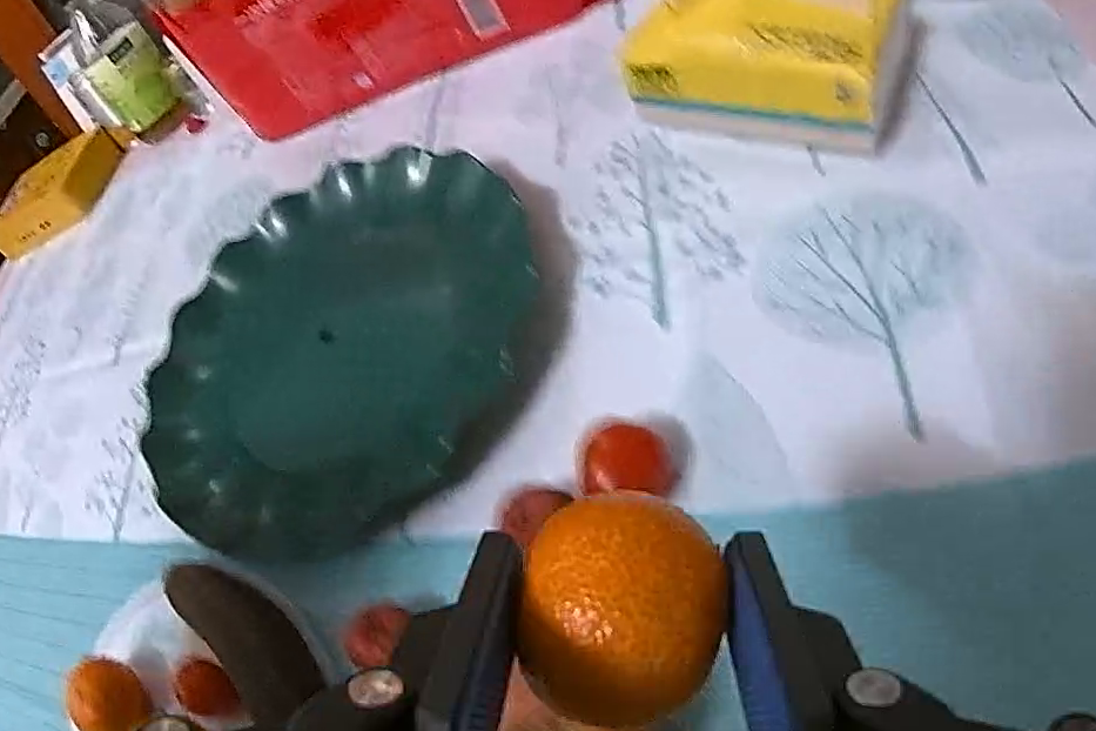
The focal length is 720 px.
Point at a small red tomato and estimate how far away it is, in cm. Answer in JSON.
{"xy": [620, 455], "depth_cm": 24.9}
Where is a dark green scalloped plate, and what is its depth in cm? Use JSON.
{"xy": [340, 348], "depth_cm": 34.4}
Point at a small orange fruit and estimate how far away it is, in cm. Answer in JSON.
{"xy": [105, 698], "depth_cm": 24.3}
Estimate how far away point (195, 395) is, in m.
0.35
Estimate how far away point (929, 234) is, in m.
0.29
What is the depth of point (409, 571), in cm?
27.5
